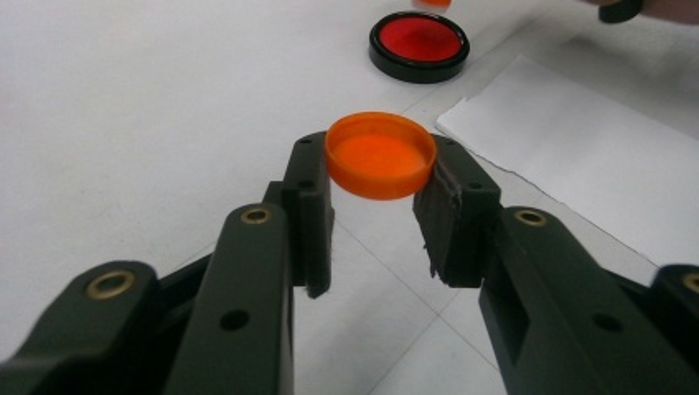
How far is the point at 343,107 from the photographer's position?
0.724 feet

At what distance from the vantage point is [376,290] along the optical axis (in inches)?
6.12

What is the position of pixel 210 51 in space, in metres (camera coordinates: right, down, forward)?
(-0.097, -0.102, 0.248)

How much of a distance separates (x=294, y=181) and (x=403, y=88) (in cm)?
17.2

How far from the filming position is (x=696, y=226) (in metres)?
0.181

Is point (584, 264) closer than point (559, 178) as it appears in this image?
Yes

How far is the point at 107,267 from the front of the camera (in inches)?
2.48

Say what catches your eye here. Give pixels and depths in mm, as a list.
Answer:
- table (218,97): 221 mm
- cap (381,153): 105 mm

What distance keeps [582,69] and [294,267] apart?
0.271m

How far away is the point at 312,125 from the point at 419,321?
0.124 m

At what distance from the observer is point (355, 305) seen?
5.95 inches

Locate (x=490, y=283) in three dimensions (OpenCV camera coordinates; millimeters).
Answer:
(31, 19, 80)

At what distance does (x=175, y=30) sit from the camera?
0.260 metres

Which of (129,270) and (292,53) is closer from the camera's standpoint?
(129,270)

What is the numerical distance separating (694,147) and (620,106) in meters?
0.046

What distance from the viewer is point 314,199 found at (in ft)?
0.263

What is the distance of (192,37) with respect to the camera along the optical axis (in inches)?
10.10

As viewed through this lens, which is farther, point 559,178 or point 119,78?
point 119,78
